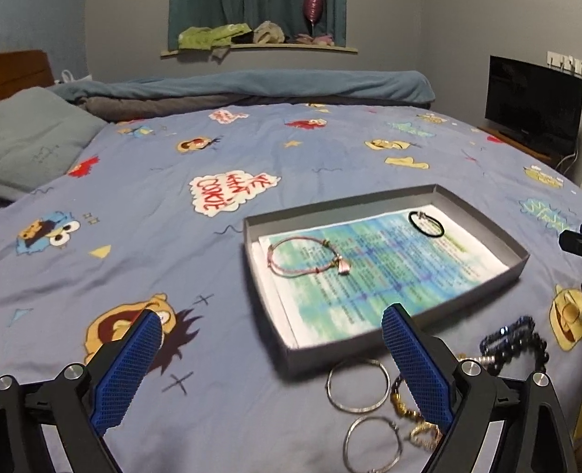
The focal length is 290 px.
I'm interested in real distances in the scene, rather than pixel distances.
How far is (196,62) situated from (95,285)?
7.207 feet

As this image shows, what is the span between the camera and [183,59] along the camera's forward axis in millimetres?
1811

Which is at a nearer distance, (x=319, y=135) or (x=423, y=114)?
(x=319, y=135)

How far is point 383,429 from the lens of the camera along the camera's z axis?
0.166m

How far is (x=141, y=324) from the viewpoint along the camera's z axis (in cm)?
8.9

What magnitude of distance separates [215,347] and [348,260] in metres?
0.169

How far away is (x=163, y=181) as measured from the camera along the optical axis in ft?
1.591

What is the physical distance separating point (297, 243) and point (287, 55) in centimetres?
221.5

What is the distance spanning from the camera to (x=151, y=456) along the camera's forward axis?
0.131 m

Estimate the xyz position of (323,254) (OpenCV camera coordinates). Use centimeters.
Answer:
(3.7, 2.0, 32.1)

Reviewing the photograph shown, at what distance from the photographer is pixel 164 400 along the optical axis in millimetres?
166

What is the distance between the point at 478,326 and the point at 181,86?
4.090 feet

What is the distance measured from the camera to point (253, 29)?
2097mm

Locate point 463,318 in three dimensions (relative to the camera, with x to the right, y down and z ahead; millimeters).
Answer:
(168, 79, 232)

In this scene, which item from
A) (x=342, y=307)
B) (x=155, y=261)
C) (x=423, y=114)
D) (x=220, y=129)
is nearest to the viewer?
(x=342, y=307)

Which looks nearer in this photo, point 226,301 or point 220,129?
point 226,301

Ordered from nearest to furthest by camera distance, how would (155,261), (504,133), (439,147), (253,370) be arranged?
(253,370) < (155,261) < (439,147) < (504,133)

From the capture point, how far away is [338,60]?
6.820ft

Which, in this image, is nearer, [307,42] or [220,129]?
[220,129]

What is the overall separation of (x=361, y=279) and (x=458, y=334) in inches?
4.52

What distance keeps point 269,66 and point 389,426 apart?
7.872ft

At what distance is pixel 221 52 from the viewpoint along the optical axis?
6.017 feet

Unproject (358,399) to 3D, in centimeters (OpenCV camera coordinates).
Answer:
(5.1, 12.0, 18.3)
